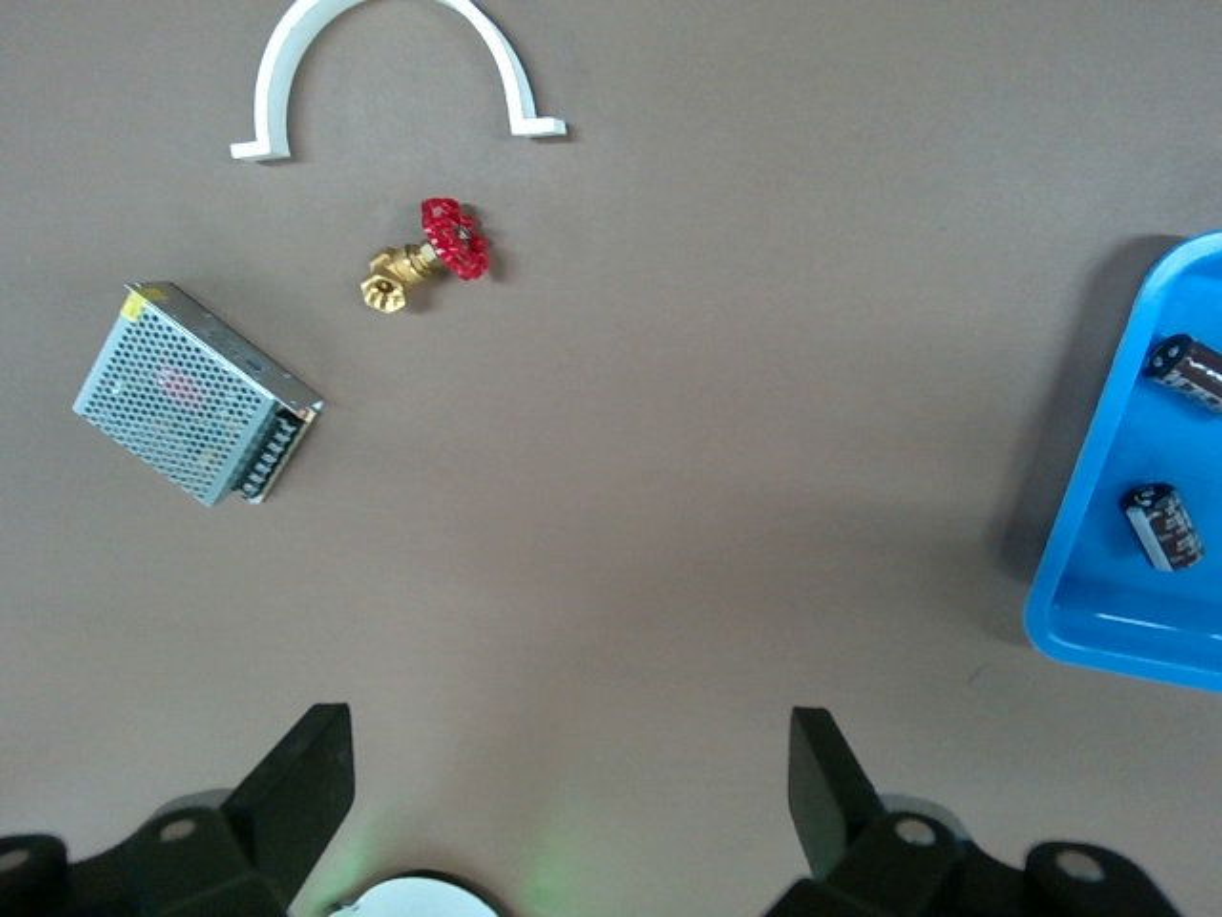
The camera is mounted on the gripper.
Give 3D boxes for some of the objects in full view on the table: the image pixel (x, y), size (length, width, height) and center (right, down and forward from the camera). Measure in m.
1. brass valve: [453, 243], [0.077, 0.047, 0.047], [-0.113, -0.121, 0.445] m
2. metal power supply: [170, 383], [0.130, 0.106, 0.037], [-0.271, -0.038, 0.495] m

